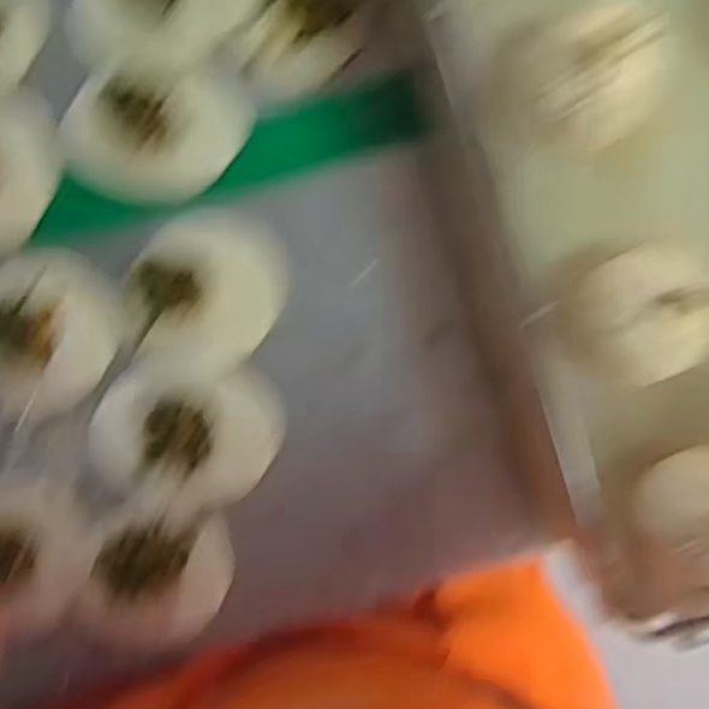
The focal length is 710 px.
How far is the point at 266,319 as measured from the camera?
43.7cm

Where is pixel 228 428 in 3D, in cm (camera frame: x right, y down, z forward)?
(-7.6, 4.5, 43.2)

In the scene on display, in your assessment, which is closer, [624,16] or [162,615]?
[624,16]

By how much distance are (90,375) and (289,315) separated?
12.8cm

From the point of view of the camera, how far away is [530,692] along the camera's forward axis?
0.455 m

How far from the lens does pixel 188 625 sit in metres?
0.432

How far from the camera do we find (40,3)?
447 millimetres

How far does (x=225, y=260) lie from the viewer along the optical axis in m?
0.429

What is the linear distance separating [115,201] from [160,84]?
0.248 ft

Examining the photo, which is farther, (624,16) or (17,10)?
(17,10)

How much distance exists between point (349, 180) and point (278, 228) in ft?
0.169

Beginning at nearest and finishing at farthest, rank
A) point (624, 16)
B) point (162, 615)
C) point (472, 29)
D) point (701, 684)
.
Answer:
point (624, 16) < point (472, 29) < point (162, 615) < point (701, 684)

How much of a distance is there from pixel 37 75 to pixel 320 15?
18.1 centimetres

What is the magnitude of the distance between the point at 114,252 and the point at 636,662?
1.243 m

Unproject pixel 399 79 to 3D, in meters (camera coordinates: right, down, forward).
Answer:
(0.027, -0.165, 0.429)

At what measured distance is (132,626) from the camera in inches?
16.73

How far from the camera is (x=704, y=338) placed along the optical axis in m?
0.285

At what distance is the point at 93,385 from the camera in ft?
1.452

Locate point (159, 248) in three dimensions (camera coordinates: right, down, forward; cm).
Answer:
(-11.5, -6.3, 42.0)

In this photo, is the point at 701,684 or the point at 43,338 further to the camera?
the point at 701,684

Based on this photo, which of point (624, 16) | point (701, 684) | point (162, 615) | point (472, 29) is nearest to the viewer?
point (624, 16)

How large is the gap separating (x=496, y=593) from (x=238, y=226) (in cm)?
29.9

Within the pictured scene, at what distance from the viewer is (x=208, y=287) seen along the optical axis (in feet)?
1.403
